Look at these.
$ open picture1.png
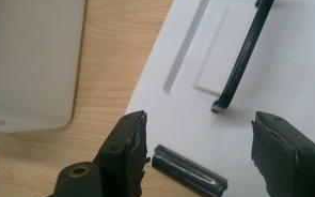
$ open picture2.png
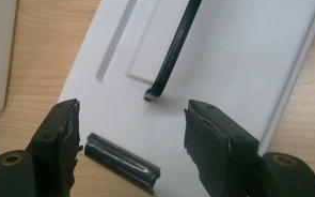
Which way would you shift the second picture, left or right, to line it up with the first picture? right
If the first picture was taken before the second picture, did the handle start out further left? no
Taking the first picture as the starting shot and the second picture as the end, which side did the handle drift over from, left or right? right
